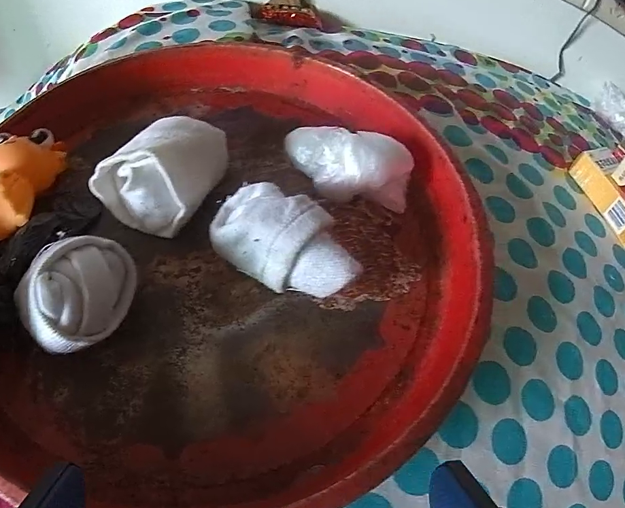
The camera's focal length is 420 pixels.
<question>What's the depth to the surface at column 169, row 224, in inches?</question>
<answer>The surface at column 169, row 224 sits about 8.4 in away.</answer>
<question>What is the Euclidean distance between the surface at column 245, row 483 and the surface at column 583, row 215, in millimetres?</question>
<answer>It's about 322 mm.</answer>
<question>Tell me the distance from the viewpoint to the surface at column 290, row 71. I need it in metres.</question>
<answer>It's roughly 0.295 m from the lens.</answer>
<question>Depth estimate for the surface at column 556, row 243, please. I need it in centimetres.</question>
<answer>That's 26.8 cm.</answer>
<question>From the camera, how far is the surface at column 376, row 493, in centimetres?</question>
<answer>I'd estimate 16.3 cm.</answer>
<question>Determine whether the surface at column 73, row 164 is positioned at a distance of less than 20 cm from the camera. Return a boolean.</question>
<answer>false</answer>
